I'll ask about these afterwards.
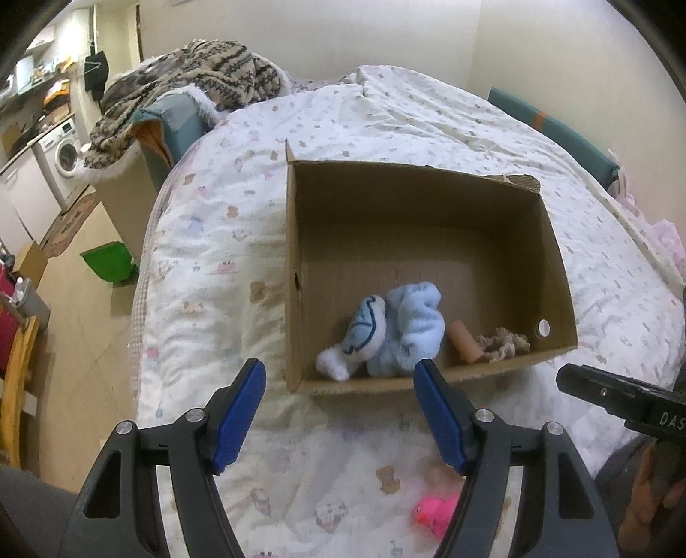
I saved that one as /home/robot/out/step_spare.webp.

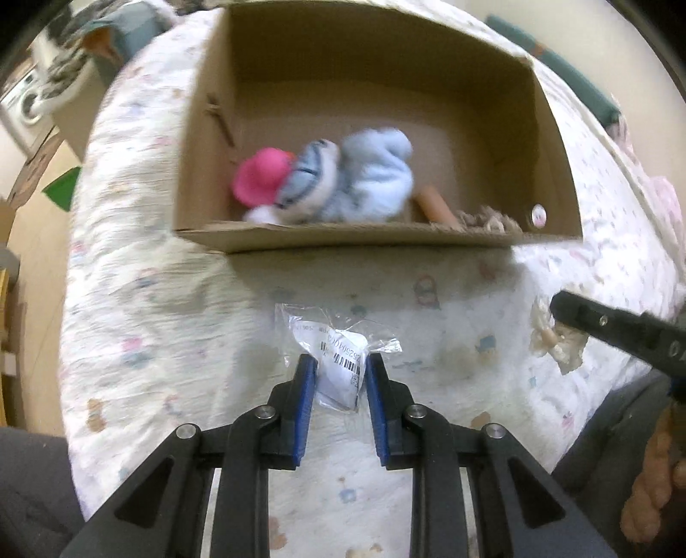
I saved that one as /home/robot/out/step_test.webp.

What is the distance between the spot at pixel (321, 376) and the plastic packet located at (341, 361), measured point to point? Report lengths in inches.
The actual distance between the spot at pixel (321, 376) and the plastic packet located at (341, 361) is close to 0.5 inches.

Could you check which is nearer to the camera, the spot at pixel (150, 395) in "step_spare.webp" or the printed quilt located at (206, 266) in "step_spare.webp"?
Between the spot at pixel (150, 395) in "step_spare.webp" and the printed quilt located at (206, 266) in "step_spare.webp", the one closer to the camera is the spot at pixel (150, 395) in "step_spare.webp".

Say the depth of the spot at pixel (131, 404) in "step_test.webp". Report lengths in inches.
Along the camera's viewing axis, the spot at pixel (131, 404) in "step_test.webp" is 5.4 inches out.

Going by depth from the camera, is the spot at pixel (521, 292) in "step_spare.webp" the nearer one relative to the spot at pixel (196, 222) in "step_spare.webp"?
Yes.

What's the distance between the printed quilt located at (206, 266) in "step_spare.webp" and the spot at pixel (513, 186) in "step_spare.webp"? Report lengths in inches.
The segment joining the printed quilt located at (206, 266) in "step_spare.webp" and the spot at pixel (513, 186) in "step_spare.webp" has a length of 14.8 inches.

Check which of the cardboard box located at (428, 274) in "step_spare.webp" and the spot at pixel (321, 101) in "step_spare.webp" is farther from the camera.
Of the cardboard box located at (428, 274) in "step_spare.webp" and the spot at pixel (321, 101) in "step_spare.webp", the more remote from the camera is the spot at pixel (321, 101) in "step_spare.webp".

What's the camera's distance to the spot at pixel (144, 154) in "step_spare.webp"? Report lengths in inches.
The z-distance from the camera to the spot at pixel (144, 154) in "step_spare.webp" is 13.9 inches.

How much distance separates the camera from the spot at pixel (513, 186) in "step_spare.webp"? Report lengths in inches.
Seen from the camera, the spot at pixel (513, 186) in "step_spare.webp" lies at a depth of 8.9 inches.

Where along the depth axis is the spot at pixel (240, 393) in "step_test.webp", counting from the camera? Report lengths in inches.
The depth at the spot at pixel (240, 393) in "step_test.webp" is 6.0 inches.

